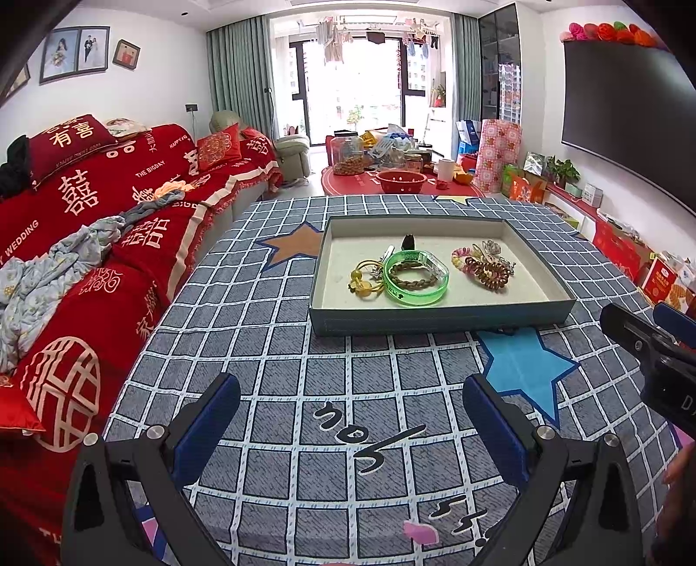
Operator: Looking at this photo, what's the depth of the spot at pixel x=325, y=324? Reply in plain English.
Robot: The spot at pixel x=325, y=324 sits about 24 cm away.
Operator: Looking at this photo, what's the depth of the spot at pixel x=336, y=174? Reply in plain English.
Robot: The depth is 121 cm.
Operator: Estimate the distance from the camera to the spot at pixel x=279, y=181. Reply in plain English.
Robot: I'd estimate 227 cm.
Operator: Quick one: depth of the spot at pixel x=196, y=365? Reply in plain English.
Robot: 23 cm.
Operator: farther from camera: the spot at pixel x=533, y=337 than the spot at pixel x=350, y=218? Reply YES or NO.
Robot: NO
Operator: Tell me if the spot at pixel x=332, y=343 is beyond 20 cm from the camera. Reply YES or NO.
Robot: YES
